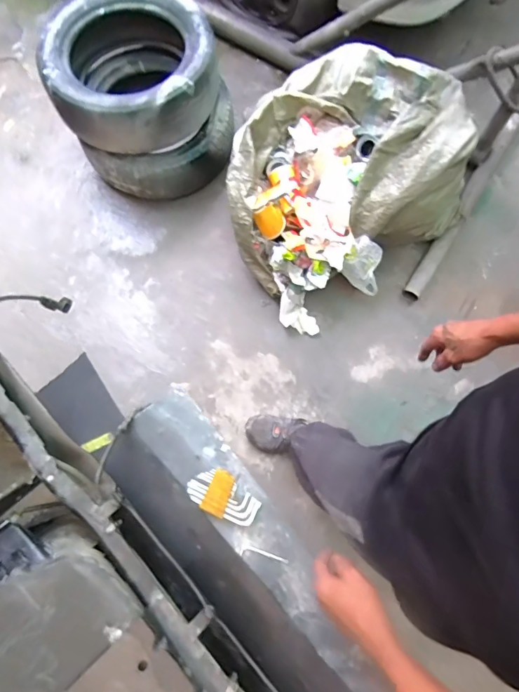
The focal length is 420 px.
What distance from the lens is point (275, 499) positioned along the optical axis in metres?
1.237

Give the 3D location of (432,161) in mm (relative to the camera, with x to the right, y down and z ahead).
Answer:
(491, -525, 1179)

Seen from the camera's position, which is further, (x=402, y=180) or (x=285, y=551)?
(x=402, y=180)

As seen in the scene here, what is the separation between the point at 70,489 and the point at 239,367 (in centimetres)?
82.5

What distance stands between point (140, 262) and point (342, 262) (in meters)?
0.701

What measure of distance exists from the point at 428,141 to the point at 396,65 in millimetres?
257

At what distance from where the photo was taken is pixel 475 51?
75.63 inches

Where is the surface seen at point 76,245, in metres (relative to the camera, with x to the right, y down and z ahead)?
(-0.649, -0.354, 1.469)

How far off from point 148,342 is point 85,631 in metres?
0.951

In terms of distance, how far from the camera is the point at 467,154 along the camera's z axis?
1.178m

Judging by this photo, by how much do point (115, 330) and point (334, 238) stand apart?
2.588ft

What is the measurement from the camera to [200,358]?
4.554 feet

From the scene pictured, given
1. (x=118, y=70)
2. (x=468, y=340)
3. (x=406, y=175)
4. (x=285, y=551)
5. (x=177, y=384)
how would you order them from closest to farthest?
(x=468, y=340) → (x=285, y=551) → (x=406, y=175) → (x=177, y=384) → (x=118, y=70)

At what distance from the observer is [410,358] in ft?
4.579

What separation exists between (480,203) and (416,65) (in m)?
0.513

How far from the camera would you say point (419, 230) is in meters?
1.390

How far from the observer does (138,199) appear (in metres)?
1.510

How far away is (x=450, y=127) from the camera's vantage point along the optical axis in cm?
115.1

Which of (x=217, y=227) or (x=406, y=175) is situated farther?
(x=217, y=227)

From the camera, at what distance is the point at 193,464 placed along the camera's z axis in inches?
28.26

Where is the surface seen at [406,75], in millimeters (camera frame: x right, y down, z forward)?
(429, -790, 1213)

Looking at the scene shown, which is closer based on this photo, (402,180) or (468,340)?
(468,340)

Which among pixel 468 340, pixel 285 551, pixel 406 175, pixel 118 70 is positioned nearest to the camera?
pixel 468 340
